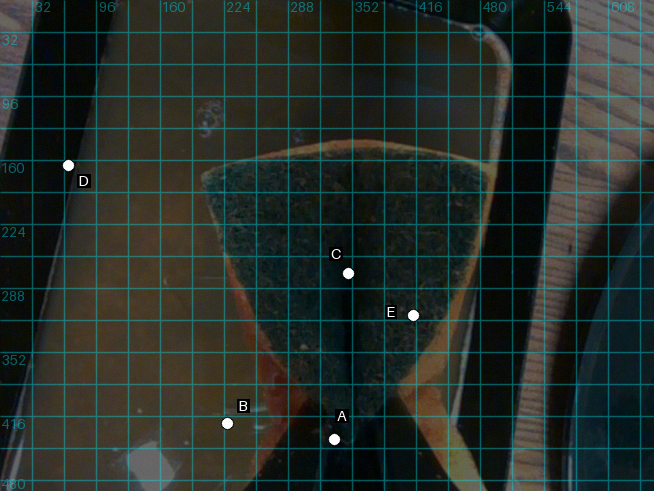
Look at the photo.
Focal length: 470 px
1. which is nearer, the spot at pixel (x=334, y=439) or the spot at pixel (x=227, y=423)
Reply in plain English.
That's the spot at pixel (x=334, y=439).
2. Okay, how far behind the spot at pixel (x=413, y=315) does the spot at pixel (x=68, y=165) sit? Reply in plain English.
It's 3.9 inches farther away.
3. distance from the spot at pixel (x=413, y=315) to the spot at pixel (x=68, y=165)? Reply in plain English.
About 6.2 inches apart.
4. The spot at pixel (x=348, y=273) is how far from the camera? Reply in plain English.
Depth: 3.5 inches.
